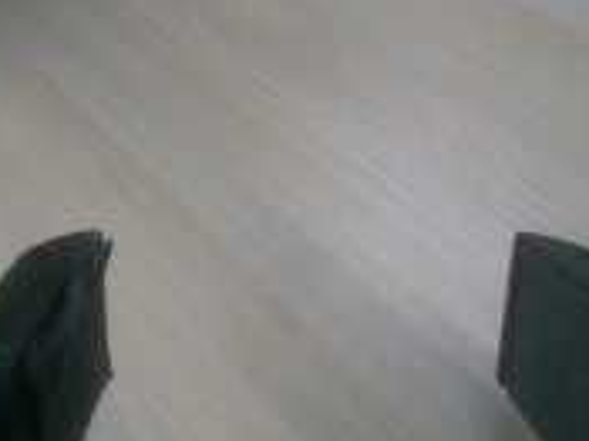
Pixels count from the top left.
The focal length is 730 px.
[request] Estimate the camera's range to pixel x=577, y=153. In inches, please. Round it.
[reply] The z-distance from the camera to pixel x=577, y=153 is 6 inches.
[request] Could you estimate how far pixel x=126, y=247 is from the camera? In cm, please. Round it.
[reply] The distance from the camera to pixel x=126, y=247 is 16 centimeters.
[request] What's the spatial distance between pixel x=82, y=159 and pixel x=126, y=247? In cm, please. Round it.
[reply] Measured in 3D, the distance from pixel x=82, y=159 to pixel x=126, y=247 is 3 centimeters.
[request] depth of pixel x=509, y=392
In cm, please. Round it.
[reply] From the lens, pixel x=509, y=392 is about 12 centimeters away.
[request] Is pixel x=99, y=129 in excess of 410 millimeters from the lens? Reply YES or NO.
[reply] NO
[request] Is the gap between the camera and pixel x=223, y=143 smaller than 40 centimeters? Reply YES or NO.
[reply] YES
